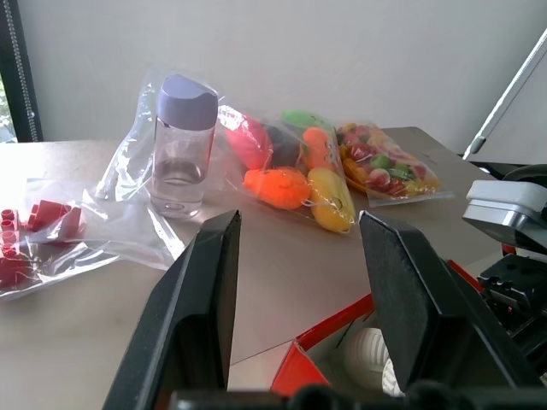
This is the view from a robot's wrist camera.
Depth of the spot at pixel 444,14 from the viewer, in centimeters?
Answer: Roughly 79.9 cm
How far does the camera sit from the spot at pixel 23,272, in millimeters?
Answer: Roughly 256 mm
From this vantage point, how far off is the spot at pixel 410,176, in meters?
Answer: Roughly 0.497 m
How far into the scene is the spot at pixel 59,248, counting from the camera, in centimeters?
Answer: Roughly 27.3 cm
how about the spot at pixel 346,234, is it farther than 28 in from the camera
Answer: No
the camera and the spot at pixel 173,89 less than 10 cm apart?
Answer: No
